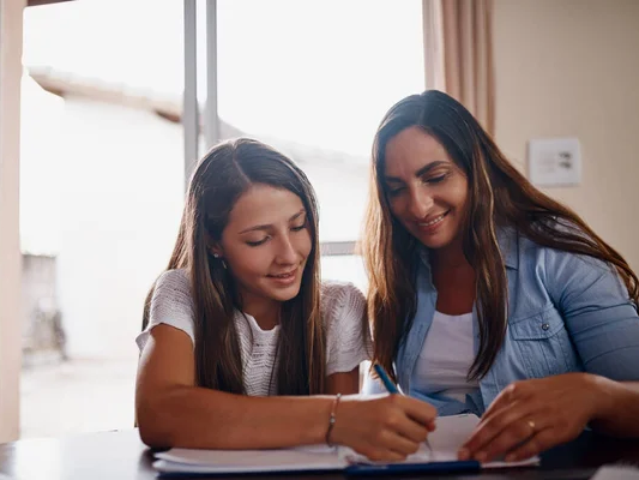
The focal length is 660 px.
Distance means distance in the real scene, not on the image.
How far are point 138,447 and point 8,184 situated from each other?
2.45 meters

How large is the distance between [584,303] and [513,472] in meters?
0.57

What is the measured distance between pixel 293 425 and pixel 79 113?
298 cm

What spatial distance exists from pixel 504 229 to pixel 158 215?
7.64ft

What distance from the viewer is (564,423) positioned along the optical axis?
0.78 metres

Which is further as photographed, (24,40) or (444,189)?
(24,40)

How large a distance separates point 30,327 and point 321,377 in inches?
100

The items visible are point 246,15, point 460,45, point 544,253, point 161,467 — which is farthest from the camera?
point 246,15

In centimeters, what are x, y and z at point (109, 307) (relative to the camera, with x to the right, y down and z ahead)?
(-109, 35, 343)

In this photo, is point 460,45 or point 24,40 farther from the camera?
point 24,40

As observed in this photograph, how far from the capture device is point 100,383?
3.50 meters

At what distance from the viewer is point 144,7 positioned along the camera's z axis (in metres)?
3.23

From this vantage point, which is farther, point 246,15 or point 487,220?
point 246,15

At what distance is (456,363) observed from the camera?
129 centimetres

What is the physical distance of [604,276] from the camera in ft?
3.85

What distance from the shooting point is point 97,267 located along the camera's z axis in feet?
11.2

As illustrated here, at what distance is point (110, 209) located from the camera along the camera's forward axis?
339 cm

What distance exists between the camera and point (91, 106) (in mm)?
3392

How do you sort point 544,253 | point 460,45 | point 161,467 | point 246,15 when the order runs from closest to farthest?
point 161,467 < point 544,253 < point 460,45 < point 246,15

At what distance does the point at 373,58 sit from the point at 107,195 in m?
1.52

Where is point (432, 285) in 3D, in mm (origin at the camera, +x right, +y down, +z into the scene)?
(236, 94, 1381)

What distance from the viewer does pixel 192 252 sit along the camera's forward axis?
1305 millimetres

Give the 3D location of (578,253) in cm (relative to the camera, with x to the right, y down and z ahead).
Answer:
(48, 3, 123)
